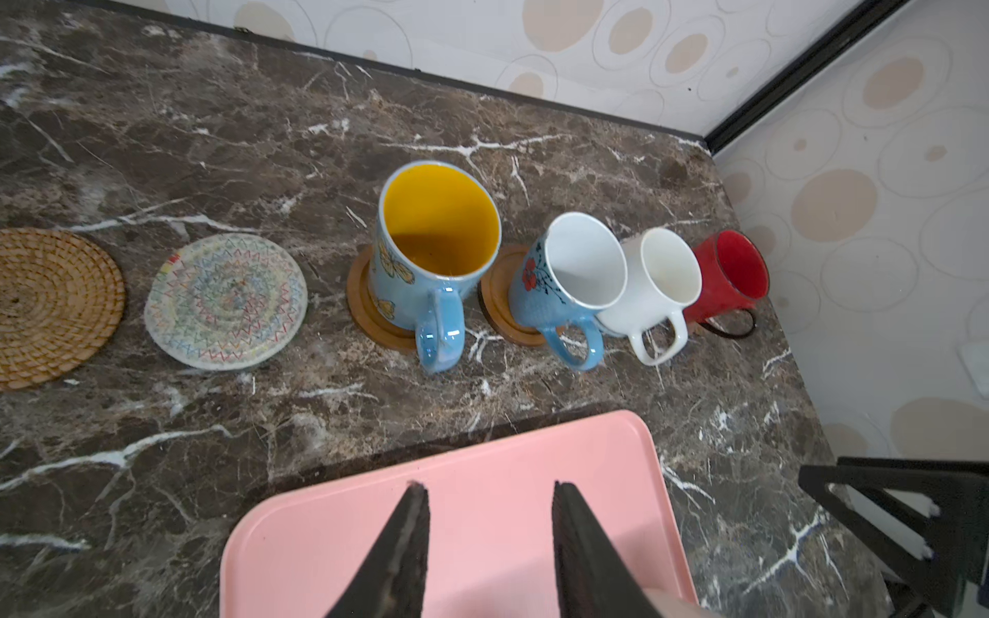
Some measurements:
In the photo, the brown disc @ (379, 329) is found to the left of the gripper.
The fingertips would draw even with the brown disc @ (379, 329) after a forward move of 21 centimeters.
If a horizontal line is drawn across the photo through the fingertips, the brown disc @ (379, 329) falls above it.
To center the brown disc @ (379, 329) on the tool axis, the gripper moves 9 centimeters left and 6 centimeters down.
